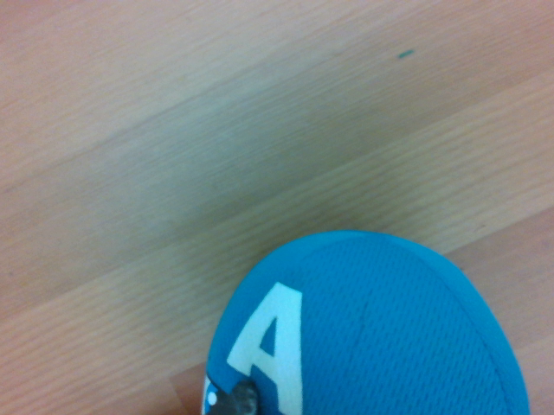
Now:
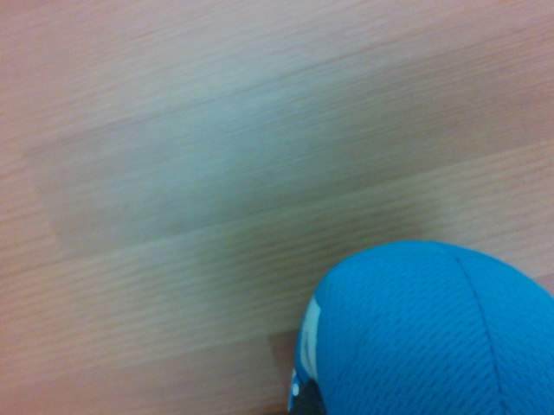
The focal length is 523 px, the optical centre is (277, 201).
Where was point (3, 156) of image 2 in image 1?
out of view
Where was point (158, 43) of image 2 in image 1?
[24, 108]
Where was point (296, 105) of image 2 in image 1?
[158, 147]
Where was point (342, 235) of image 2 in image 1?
[219, 257]
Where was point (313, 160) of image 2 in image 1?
[182, 193]
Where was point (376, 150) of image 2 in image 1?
[235, 177]
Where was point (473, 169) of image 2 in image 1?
[322, 183]
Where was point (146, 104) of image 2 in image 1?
[22, 163]
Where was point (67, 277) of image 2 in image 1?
out of view
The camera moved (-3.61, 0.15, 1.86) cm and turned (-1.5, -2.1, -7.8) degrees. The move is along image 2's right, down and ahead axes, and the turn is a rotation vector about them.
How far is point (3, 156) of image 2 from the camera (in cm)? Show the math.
In image 1: out of view, so can't triangulate
Estimated depth ≈ 16.8 cm
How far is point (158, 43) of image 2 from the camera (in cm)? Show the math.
In image 1: (24, 108)
Lens distortion: small
Corrected for the turn = (24, 108) rotated by (1.5, 2.1, 7.8) degrees = (61, 64)
Shift in x = 61 − 158 = -97 px
Pixels from centre = 61 − 277 = -216 px
Depth = (focal length × move right − pixels from centre × move ahead) ÷ shift = (523 × (-3.61) − (-216) × 1.86) ÷ (-97) = (-1888.03 − (-401.76)) ÷ (-97) = -1486.27 ÷ (-97) = 15.3 cm
